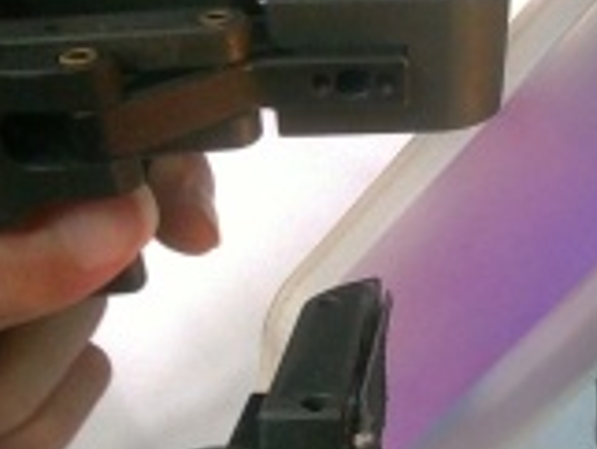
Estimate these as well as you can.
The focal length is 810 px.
For this image, is the camera closer to the point at column 146, row 447 or not, when compared with the point at column 361, row 380?
No.
between the point at column 68, row 20 and the point at column 265, row 150 which is further from camera
Answer in a sentence.
The more distant is the point at column 265, row 150.
Guess how far the point at column 161, row 324 is from the lens. A rough figure will do. Tell me briefly.
About 0.35 meters.
depth from camera for the point at column 558, row 391
A rough figure will do. Answer in a sentence.
It's 0.08 meters away.
From where this photo was taken, how far away is the point at column 450, row 105? A rough figure will do. Tell me briefly.
0.13 meters, roughly.
